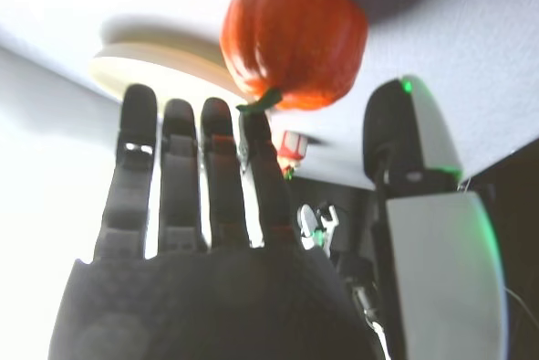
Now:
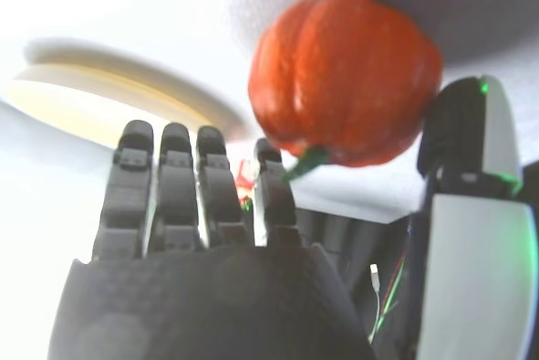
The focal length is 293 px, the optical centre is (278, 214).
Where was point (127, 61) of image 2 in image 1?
[187, 35]
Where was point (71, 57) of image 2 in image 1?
[140, 34]
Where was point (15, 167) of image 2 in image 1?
[87, 140]
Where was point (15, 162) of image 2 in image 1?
[87, 135]
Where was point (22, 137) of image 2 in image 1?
[92, 114]
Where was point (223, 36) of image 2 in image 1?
hidden
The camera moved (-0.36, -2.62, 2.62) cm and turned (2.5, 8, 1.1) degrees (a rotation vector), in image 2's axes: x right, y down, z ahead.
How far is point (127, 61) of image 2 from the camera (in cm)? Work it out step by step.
In image 1: (187, 35)
Lens distortion: too large to triangulate
Estimated depth ≈ 18.7 cm
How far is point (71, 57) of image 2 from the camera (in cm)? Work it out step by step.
In image 1: (140, 34)
Lens distortion: too large to triangulate
Estimated depth ≈ 19.3 cm
